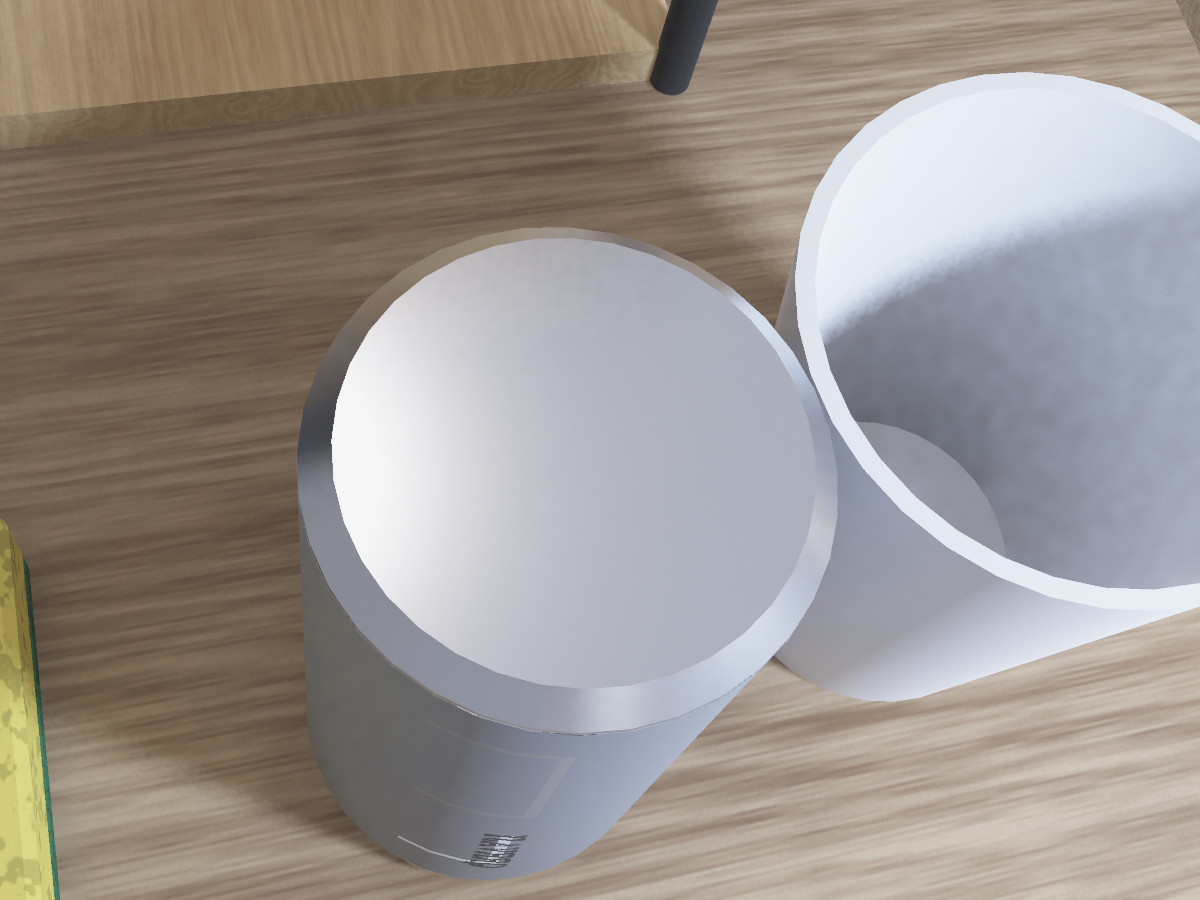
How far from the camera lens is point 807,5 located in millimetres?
376

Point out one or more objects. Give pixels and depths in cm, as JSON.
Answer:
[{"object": "cup", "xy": [1001, 380], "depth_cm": 30.6}]

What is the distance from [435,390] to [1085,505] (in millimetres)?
158

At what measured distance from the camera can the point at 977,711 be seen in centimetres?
31.1

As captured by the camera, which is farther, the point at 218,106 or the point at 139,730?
the point at 218,106

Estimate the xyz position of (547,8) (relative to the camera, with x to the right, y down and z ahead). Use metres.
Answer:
(-0.012, -0.098, 0.348)

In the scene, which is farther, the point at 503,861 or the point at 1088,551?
the point at 1088,551

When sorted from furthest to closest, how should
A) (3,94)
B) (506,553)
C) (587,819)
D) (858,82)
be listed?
(858,82) → (3,94) → (587,819) → (506,553)

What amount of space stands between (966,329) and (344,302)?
0.126 meters

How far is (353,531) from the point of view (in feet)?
0.581

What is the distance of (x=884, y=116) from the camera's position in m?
0.238

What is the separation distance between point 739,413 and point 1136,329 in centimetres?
11.6

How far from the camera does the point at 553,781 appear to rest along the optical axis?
7.89 inches

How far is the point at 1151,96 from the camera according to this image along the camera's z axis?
38.2cm

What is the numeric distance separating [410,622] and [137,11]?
0.207 metres

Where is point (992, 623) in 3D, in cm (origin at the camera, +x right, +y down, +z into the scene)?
(5.8, 2.6, 23.0)

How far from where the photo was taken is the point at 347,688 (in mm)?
204

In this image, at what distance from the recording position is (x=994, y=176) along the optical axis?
0.263 m
